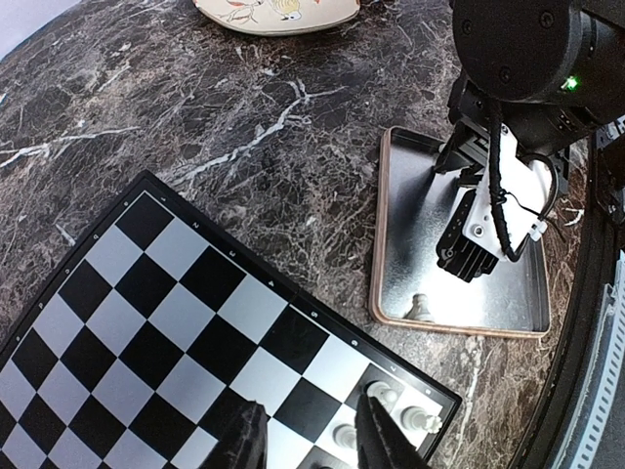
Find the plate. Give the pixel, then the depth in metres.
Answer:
[273, 13], 0.319 metres

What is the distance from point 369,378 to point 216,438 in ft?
0.335

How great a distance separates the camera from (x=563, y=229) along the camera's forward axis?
0.956 feet

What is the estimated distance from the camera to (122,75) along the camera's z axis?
272 mm

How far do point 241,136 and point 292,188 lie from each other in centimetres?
6.3

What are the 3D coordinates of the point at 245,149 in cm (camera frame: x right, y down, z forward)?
(-4.7, -7.0, 26.1)

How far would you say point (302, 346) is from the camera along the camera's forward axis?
19.8 centimetres

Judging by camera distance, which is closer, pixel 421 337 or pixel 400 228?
pixel 421 337

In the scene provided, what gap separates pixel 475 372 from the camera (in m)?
0.224

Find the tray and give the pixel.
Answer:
(459, 312)

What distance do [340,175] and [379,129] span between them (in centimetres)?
6.7

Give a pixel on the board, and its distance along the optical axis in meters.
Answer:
(147, 312), 0.190 meters

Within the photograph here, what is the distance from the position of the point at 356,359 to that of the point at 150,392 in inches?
5.11

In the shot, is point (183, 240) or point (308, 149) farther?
point (308, 149)

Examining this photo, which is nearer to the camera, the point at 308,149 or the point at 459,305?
the point at 459,305

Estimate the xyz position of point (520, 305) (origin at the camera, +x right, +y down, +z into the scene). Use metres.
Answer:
(0.189, 0.061, 0.247)

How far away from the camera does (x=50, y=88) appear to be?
0.838 feet

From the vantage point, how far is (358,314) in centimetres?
22.8

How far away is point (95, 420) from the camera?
0.158 meters

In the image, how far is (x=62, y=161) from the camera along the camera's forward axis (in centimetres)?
23.1
